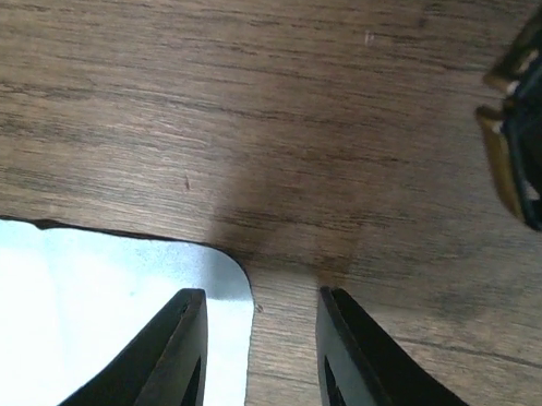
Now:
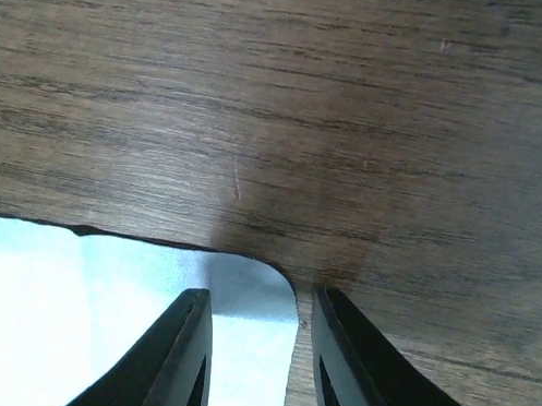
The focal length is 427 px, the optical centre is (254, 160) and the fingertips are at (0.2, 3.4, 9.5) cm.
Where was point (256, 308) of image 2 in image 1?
[213, 293]
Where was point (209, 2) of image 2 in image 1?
[150, 3]
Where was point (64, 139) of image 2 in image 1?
[23, 136]
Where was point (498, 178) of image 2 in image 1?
[428, 161]
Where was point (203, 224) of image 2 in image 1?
[158, 214]
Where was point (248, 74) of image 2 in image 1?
[190, 70]
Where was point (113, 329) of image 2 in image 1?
[81, 319]
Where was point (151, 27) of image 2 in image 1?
[97, 28]
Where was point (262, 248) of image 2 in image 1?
[214, 235]
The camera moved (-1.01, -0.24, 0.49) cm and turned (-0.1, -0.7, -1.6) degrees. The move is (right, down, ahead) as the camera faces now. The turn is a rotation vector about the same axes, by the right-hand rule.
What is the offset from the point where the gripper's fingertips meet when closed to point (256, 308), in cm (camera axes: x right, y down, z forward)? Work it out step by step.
Match in image 1: (213, 293)
Lens distortion: small
Corrected for the turn = (213, 293) rotated by (0.1, 0.7, 1.6) degrees = (215, 291)
Shift in x = 215 - 256 = -41 px
Pixels from centre = 215 - 254 = -39 px
Depth = (focal length · move right - pixels from centre · move ahead) / shift = (427 · (-1.01) - (-39) · 0.49) / (-41) = (-431.27 - (-19.11)) / (-41) = -412.16 / (-41) = 10.1 cm
Right of the camera = (x - centre x) · depth / focal length = (256 - 254) · 10.1 / 427 = 0.0 cm
Down from the camera = (y - centre y) · depth / focal length = (308 - 160) · 10.1 / 427 = 3.5 cm
Offset = (right, down, depth) - fingertips = (0.0, 3.5, 10.1) - (0.2, 3.4, 9.5) = (-0.2, 0.1, 0.6) cm
Between the fingers? yes
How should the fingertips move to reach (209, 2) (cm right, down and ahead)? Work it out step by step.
Match in image 1: (150, 3)
Lens distortion: small
Corrected for the turn = (150, 3) rotated by (0.1, 0.7, 1.6) degrees = (160, 0)
Shift in x = 160 - 209 = -49 px
Pixels from centre = 160 - 254 = -94 px
Depth = (focal length · move right - pixels from centre · move ahead) / shift = (427 · (-1.01) - (-94) · 0.49) / (-49) = (-431.27 - (-46.06)) / (-49) = -385.21 / (-49) = 7.9 cm
Right of the camera = (x - centre x) · depth / focal length = (209 - 254) · 7.9 / 427 = -0.8 cm
Down from the camera = (y - centre y) · depth / focal length = (2 - 160) · 7.9 / 427 = -2.9 cm
Offset = (right, down, depth) - fingertips = (-0.8, -2.9, 7.9) - (0.2, 3.4, 9.5) = (-1.0, -6.3, -1.6) cm
Between the fingers? no
